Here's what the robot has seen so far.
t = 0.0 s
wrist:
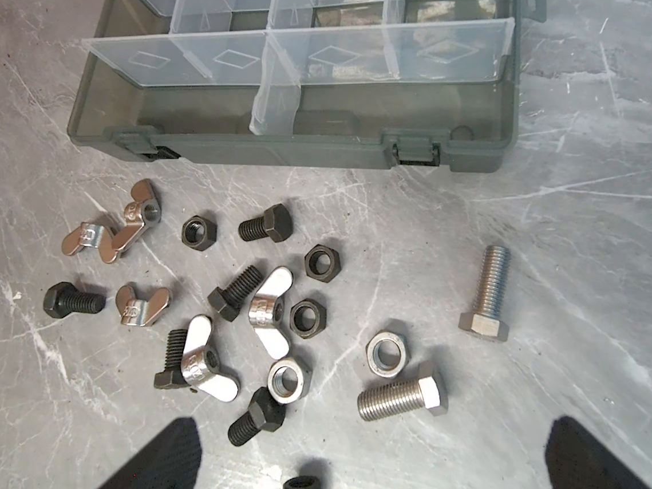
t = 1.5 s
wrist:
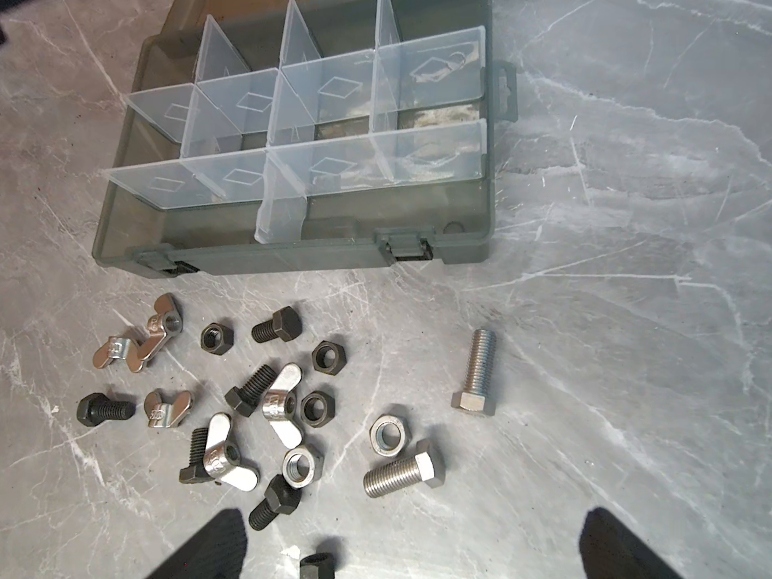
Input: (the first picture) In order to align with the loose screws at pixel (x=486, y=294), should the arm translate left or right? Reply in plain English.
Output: Right for the loose screws at pixel (x=486, y=294).
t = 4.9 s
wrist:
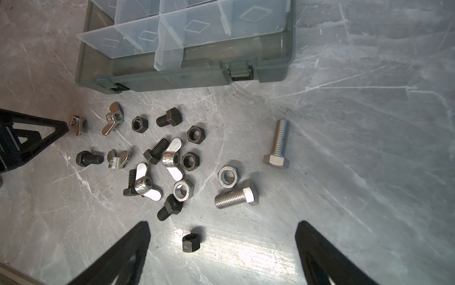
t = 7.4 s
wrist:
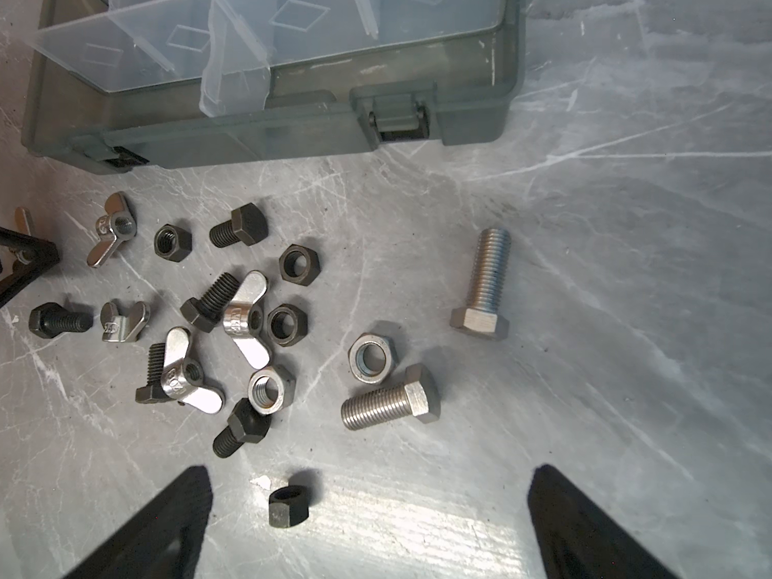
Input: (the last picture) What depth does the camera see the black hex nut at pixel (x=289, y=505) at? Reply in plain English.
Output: About 176 millimetres from the camera.
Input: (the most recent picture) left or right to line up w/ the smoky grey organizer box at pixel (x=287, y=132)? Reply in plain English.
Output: Left.
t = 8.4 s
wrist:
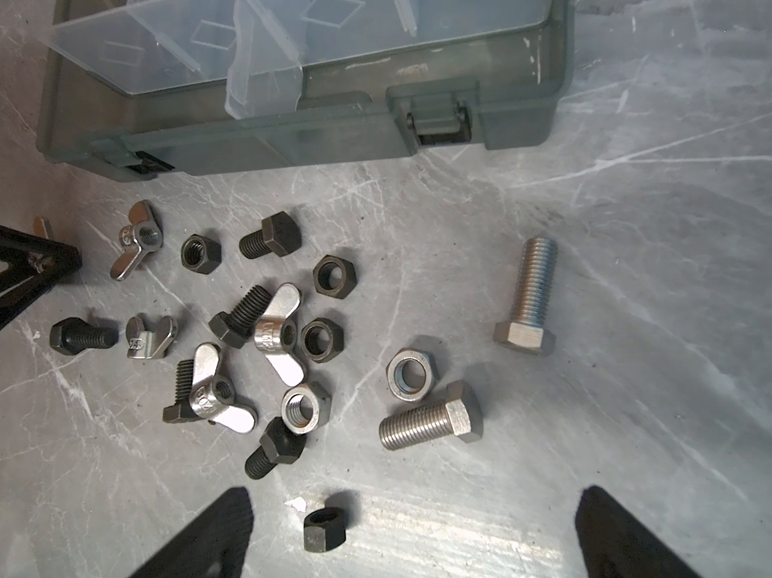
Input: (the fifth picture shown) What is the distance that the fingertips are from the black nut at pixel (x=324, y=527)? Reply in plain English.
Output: Around 103 millimetres to the black nut at pixel (x=324, y=527).
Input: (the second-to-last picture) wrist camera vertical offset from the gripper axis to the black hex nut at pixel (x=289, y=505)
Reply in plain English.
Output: Approximately 85 millimetres down.
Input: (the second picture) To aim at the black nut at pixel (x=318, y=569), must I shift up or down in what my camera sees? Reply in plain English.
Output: Camera frame says down.
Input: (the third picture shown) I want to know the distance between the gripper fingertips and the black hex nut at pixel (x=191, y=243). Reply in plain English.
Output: I estimate 114 millimetres.
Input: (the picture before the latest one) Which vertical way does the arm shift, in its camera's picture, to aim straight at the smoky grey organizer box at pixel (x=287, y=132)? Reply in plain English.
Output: Needs to go up.
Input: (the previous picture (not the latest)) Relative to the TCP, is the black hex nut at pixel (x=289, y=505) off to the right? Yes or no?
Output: no
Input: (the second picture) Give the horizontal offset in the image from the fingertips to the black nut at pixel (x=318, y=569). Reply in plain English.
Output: I'd say 54 millimetres left.
